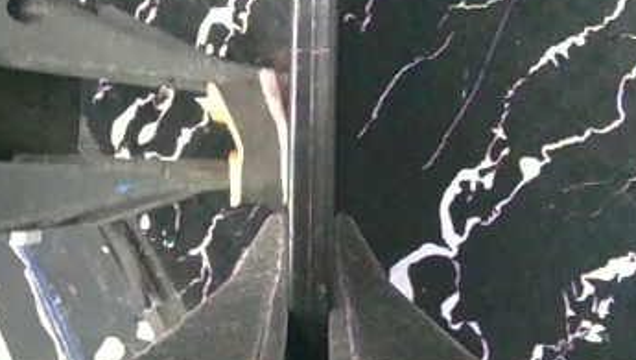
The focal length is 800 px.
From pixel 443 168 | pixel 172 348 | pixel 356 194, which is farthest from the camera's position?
pixel 356 194

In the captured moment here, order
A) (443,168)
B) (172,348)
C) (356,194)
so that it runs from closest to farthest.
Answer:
(172,348) < (443,168) < (356,194)

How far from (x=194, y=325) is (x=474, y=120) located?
188 mm

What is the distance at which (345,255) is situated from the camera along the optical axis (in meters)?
0.120

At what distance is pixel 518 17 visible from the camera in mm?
251

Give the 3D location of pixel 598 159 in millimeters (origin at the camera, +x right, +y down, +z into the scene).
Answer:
(84, -6, 241)

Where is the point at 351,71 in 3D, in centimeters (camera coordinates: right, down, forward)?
(1.2, -4.1, 29.6)

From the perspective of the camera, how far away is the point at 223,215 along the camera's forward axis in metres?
0.347

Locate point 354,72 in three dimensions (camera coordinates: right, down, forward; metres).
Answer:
(0.014, -0.040, 0.294)

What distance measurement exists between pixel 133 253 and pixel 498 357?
195 millimetres

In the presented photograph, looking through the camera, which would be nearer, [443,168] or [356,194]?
[443,168]

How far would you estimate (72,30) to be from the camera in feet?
0.680

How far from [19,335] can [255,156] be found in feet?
1.020

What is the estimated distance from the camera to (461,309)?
27.7cm

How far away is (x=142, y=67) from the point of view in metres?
0.214

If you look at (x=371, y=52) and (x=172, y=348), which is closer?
(x=172, y=348)

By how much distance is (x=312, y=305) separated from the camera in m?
0.103

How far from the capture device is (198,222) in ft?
1.176

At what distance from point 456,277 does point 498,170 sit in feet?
0.135

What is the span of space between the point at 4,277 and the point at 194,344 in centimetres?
41.9

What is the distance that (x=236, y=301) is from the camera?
0.327ft

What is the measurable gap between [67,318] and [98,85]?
128mm
